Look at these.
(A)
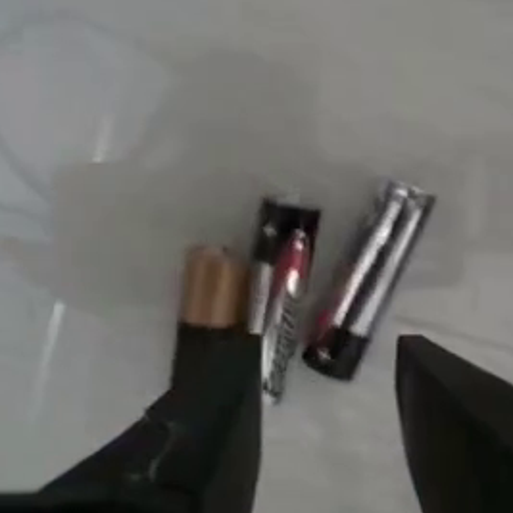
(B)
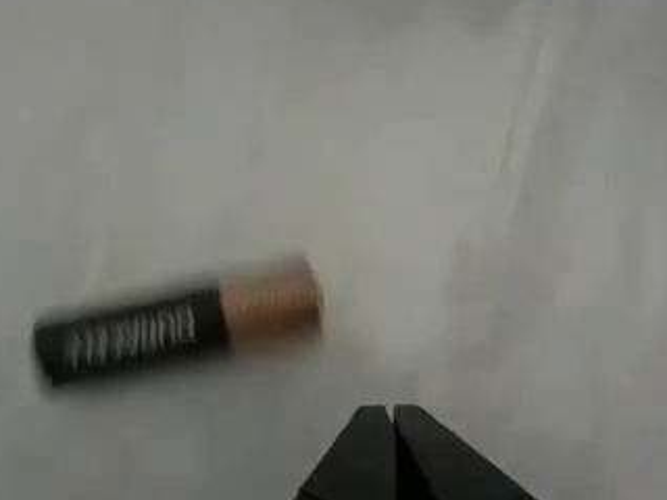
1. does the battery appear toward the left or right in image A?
right
